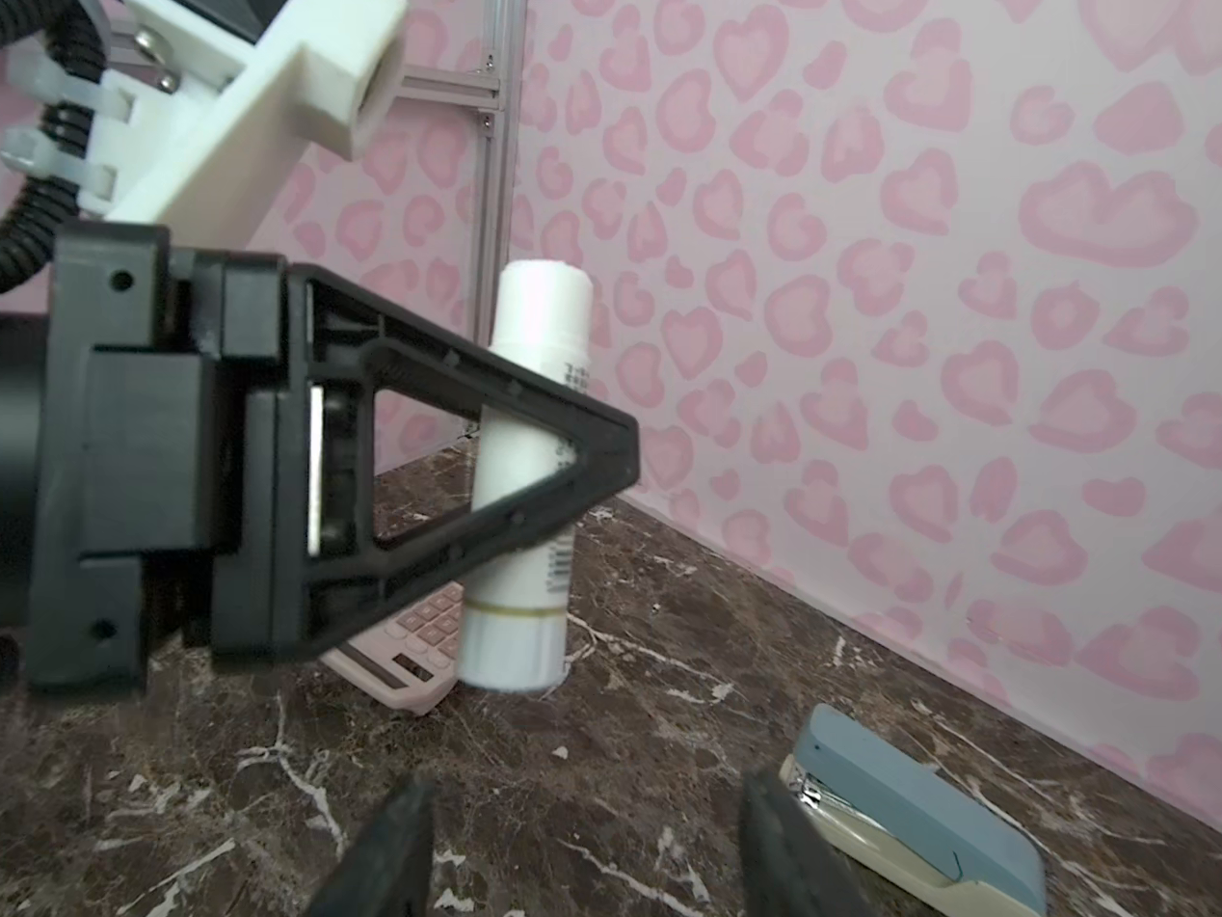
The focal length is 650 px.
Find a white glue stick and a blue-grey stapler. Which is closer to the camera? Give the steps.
White glue stick: at (515, 616), depth: about 14.1 cm
Blue-grey stapler: at (893, 817), depth: about 38.9 cm
Comparison: 14.1 < 38.9
Answer: white glue stick
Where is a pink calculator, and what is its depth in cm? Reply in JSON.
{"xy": [399, 660], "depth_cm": 46.8}
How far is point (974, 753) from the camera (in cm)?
49.2
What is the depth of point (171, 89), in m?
0.154
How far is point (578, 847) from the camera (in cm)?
39.4
